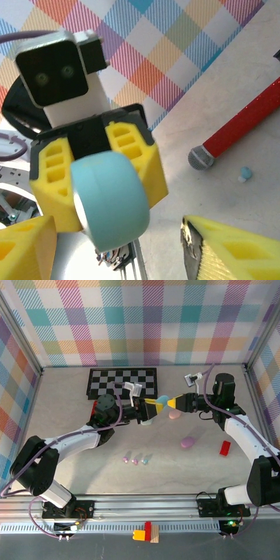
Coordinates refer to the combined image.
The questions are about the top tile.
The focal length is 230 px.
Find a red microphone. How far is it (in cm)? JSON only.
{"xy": [246, 122], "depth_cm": 42.6}
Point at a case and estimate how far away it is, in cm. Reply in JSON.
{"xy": [108, 202], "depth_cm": 9.4}
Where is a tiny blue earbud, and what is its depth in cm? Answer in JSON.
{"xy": [246, 174], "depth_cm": 38.6}
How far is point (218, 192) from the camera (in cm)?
42.4
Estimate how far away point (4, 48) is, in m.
0.690
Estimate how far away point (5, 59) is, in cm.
70.4
